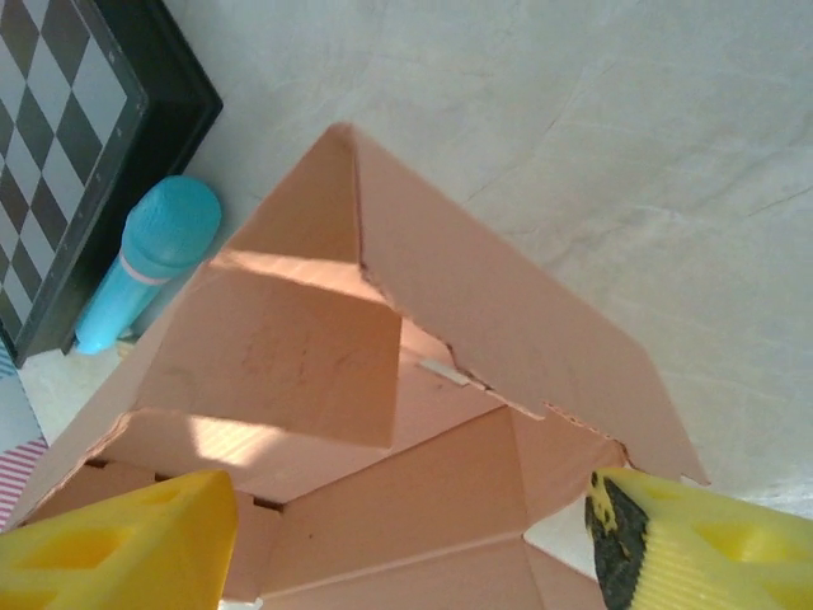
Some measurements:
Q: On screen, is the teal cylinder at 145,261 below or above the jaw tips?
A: The teal cylinder at 145,261 appears above the jaw tips in the image.
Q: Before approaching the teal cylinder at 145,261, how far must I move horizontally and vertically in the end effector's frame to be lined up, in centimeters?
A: Shift 15.0 centimeters left and 3.1 centimeters down.
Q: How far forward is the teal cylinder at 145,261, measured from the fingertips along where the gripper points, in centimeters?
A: The teal cylinder at 145,261: 20.1 centimeters.
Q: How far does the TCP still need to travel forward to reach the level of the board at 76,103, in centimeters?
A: 23.8 centimeters.
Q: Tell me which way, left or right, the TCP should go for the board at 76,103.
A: left
